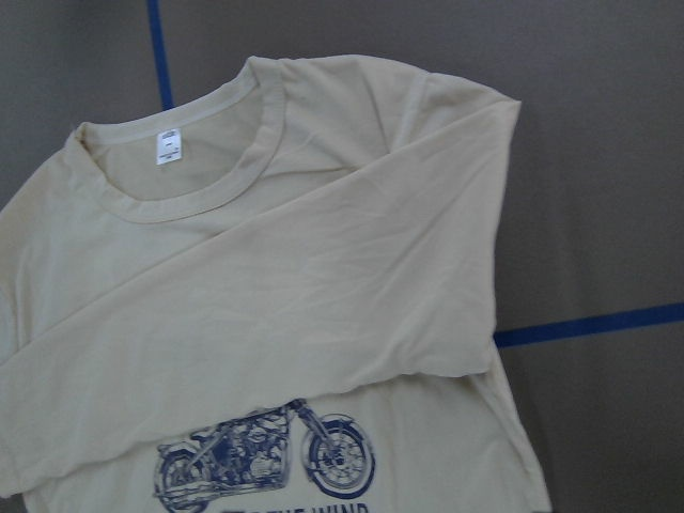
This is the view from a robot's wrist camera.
Find the depth of pixel (587, 281). (in inches) Return JSON.
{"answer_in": 11.2}
the depth at pixel (233, 446), in inches? Return JSON.
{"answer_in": 13.7}
How far is pixel (37, 231) from where the picture was taken, in inches? Return JSON.
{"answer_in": 16.2}
Please give distance of pixel (574, 41) from pixel (37, 231). (in inches) Return JSON.
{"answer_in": 16.7}
Which is the closer of the two, pixel (300, 284) or pixel (13, 91)? Return JSON.
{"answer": "pixel (300, 284)"}
